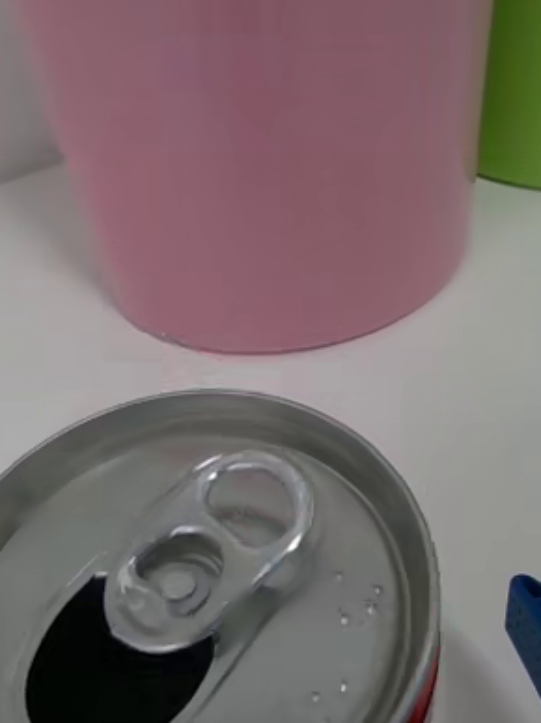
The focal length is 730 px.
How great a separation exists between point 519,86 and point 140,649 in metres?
0.28

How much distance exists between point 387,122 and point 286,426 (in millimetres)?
147

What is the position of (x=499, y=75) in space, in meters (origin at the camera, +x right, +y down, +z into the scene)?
(0.090, -0.112, 0.295)

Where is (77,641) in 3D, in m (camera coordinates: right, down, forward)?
(-0.019, 0.028, 0.072)

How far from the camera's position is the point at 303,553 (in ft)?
0.24

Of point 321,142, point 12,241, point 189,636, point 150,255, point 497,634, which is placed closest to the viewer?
point 189,636

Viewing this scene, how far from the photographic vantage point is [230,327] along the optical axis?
24.8 cm

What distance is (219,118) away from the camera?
19.9cm

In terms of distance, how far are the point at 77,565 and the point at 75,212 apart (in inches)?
11.63

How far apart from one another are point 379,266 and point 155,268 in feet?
0.24

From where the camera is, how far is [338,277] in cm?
23.7

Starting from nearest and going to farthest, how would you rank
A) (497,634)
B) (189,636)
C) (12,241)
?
(189,636), (497,634), (12,241)

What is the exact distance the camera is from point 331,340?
25.2 cm

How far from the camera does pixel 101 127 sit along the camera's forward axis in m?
0.21

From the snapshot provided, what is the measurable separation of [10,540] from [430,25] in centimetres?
17.7

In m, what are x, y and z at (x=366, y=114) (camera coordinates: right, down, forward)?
(0.026, -0.068, 0.206)

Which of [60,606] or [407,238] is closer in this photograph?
[60,606]

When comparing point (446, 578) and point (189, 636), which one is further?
point (446, 578)

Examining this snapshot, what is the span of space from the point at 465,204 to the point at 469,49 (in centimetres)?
5.8

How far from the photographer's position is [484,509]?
0.637 ft

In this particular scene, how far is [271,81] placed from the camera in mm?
193

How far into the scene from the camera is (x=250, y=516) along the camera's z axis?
8.0cm
